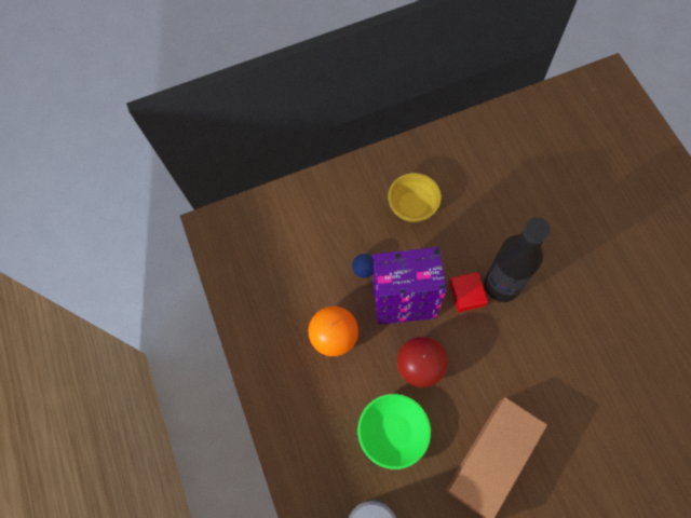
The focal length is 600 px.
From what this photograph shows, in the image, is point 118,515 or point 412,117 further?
point 412,117

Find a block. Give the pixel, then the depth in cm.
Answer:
(468, 291), 95.1 cm

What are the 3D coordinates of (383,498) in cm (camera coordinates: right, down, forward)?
(5.6, 34.7, 87.7)

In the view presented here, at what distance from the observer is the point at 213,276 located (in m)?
1.01

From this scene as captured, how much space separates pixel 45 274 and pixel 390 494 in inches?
51.96

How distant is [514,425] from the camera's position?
0.85 m

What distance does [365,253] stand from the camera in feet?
3.32

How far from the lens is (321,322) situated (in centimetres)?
90.3

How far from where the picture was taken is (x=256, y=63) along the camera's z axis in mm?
1032

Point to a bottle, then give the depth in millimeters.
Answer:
(516, 261), 826 millimeters

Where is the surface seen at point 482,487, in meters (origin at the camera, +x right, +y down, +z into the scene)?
(0.187, 0.313, 0.829)

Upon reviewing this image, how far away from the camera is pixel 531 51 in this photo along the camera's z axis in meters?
1.31

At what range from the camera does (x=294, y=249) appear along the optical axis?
1019mm

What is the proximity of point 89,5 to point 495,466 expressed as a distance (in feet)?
6.71

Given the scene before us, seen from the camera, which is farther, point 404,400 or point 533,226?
point 404,400

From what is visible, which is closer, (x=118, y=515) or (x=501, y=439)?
(x=501, y=439)

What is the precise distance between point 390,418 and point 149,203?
119.7 cm

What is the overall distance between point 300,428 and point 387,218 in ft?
1.22

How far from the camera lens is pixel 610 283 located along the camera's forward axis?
0.97 meters

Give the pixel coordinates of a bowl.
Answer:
[394,432]
